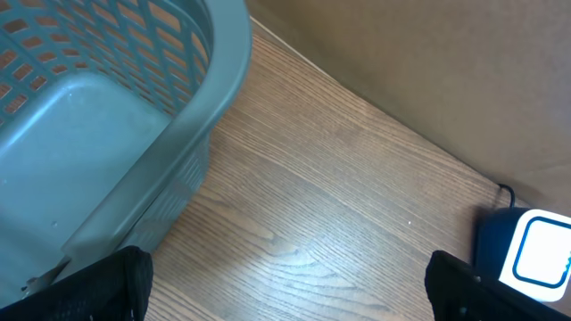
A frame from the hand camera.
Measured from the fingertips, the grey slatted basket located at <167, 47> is 21.4 cm away.
